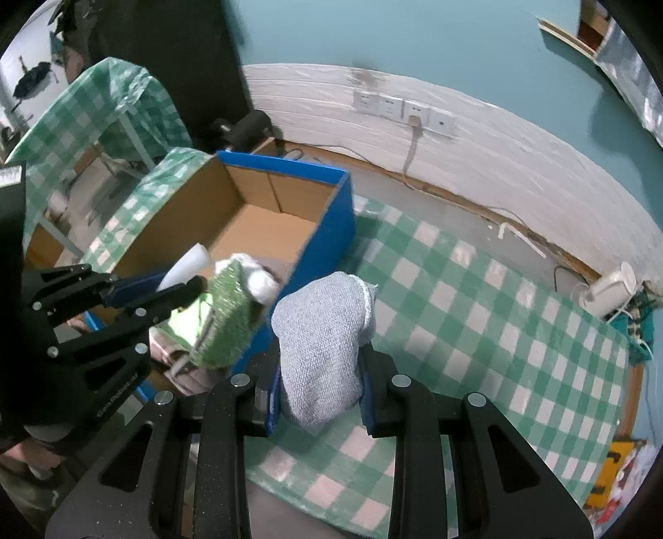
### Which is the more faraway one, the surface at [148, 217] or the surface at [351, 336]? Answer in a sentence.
My answer is the surface at [148, 217].

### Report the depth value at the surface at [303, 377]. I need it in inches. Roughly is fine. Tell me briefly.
Roughly 3 in.

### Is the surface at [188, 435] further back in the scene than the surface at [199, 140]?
Nope

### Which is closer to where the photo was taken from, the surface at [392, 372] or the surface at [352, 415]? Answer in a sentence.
The surface at [392, 372] is nearer the lens.

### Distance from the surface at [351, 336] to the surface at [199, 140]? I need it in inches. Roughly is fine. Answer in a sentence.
I'd say 42 in.

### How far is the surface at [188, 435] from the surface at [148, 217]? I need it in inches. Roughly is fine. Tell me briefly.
Just about 22 in.

